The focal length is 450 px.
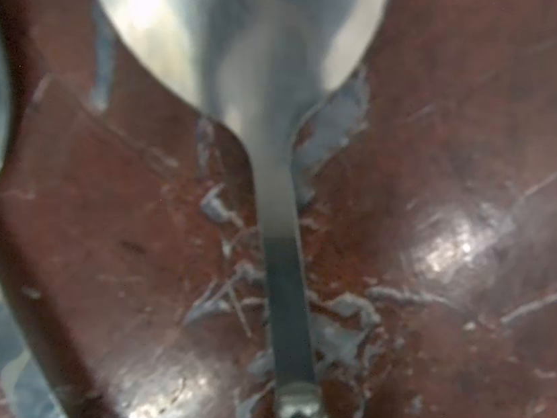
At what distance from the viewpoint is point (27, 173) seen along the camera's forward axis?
75mm

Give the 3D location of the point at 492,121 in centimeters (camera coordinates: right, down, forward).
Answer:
(3.4, -1.3, 6.9)

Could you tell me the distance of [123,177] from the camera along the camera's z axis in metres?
0.074

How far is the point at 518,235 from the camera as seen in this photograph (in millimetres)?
73

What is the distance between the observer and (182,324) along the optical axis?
8.1cm

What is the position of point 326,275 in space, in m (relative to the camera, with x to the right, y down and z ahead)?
(0.009, 0.011, 0.077)

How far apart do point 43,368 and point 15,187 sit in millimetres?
29

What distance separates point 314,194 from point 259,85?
18 millimetres

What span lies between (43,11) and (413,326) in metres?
0.073

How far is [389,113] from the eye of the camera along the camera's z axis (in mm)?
69

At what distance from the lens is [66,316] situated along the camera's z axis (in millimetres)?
82

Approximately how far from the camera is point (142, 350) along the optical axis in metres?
0.083

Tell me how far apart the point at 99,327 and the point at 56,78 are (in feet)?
0.126

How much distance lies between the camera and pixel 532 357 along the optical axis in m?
0.080

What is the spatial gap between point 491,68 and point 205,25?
42 mm

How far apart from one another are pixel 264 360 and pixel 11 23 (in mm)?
61

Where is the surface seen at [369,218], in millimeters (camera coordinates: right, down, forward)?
(15, 2, 74)

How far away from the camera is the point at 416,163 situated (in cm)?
7.1
